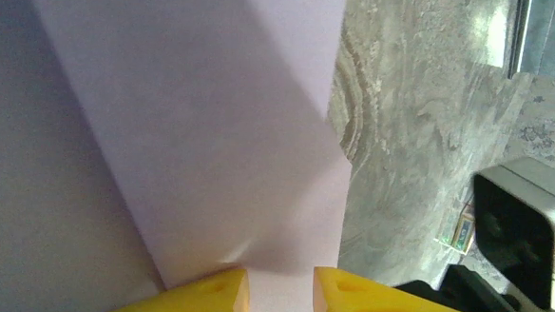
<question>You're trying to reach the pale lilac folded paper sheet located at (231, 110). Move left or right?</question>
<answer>left</answer>
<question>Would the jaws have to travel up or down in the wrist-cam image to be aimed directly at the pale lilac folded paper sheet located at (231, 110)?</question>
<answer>up</answer>
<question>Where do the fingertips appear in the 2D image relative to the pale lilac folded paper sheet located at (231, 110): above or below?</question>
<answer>below</answer>
